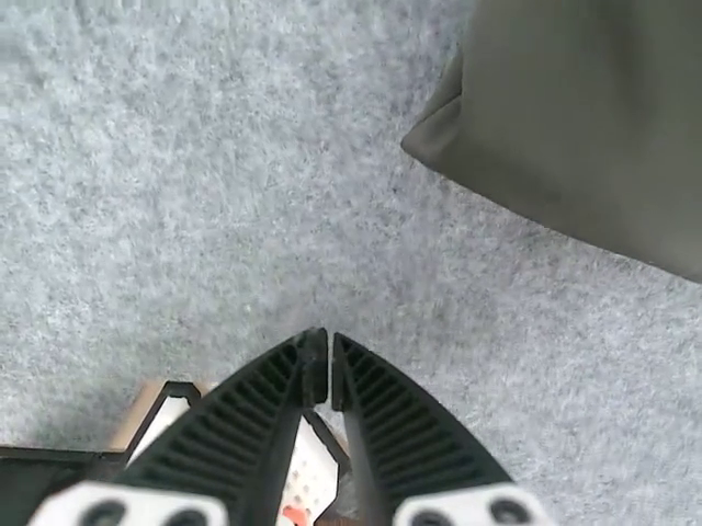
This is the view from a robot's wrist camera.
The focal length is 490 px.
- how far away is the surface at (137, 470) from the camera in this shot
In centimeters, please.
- 8.3 centimetres from the camera.
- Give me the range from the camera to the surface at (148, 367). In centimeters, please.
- Around 24.5 centimetres.
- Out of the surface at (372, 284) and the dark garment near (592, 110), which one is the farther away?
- The surface at (372, 284) is farther.
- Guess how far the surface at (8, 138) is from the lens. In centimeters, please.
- That's 19.9 centimetres.
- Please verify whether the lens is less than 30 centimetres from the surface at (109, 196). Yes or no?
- Yes
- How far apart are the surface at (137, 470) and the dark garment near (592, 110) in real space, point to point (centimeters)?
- approx 15.1 centimetres
